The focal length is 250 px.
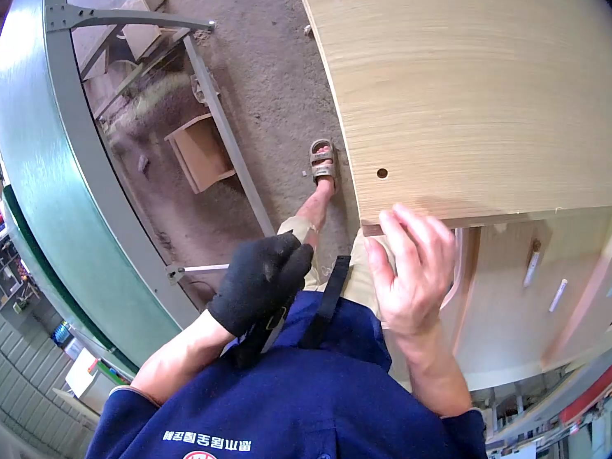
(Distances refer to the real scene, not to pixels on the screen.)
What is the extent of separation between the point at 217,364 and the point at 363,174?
0.278 meters

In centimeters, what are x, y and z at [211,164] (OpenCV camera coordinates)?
(-42.9, -29.8, 107.3)

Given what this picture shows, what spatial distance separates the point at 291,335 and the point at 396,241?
0.866 ft

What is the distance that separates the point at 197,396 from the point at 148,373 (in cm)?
10.1

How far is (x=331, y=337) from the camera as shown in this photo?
40.0 cm

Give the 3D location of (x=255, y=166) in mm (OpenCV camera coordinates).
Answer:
(-260, -325, 1264)

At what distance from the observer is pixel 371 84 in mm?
204

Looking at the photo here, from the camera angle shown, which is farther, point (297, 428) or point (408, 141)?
point (408, 141)

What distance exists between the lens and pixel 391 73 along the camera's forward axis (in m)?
0.192

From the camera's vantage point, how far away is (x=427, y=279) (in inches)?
8.53

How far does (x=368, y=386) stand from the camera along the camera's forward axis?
0.250m

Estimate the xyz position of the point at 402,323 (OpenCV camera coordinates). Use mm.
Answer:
(100, 96, 237)

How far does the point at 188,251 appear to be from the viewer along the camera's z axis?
67.61 inches

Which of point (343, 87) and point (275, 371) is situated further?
point (275, 371)

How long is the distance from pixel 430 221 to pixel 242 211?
1283 mm

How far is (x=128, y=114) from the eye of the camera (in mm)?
1184

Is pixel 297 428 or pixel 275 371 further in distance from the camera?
pixel 275 371

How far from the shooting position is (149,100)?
3.677ft

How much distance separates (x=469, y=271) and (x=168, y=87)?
4.885 ft

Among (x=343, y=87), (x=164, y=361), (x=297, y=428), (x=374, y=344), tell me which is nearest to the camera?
(x=297, y=428)

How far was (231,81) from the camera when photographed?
1.015 metres

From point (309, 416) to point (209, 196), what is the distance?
4.683 feet

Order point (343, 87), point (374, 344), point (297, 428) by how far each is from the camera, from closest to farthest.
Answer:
point (297, 428)
point (343, 87)
point (374, 344)
